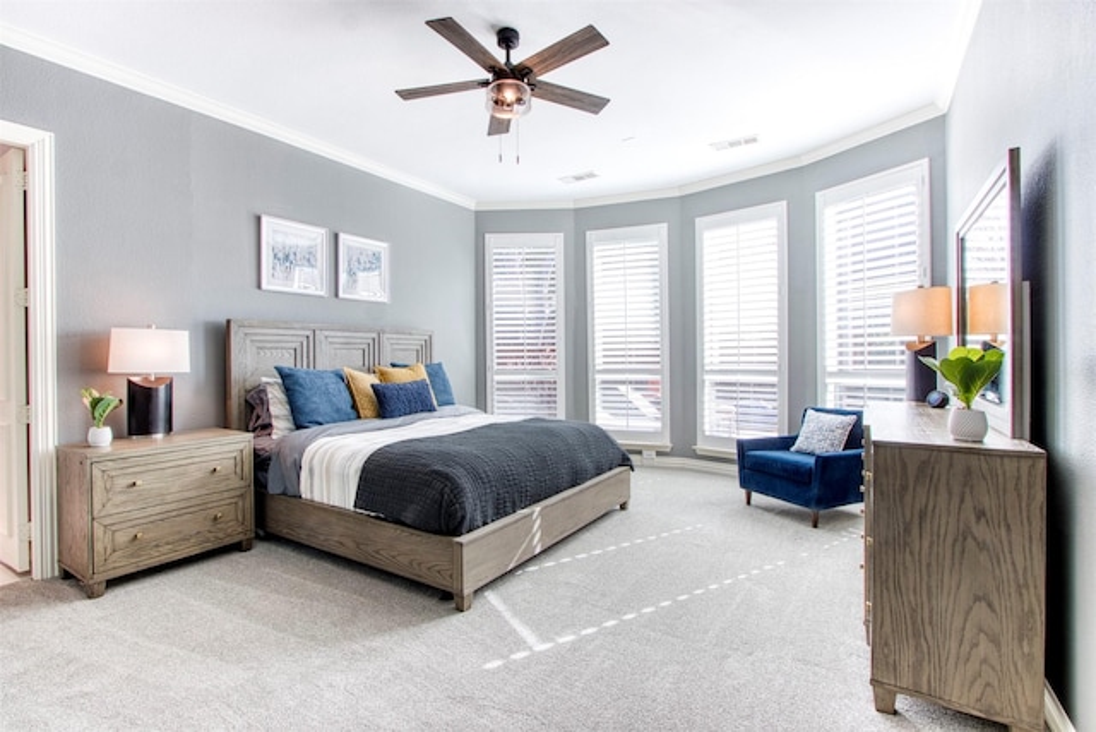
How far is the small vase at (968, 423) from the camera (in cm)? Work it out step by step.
Edge pixels: (948, 425), (988, 425)
Actual size: about 13.4 cm
Size in the image = 988 - 948 = 40 px
Focal length: about 540 px
Depth = focal length * actual size / size in the image = 540 * 13.4 / 40 = 180.9 cm
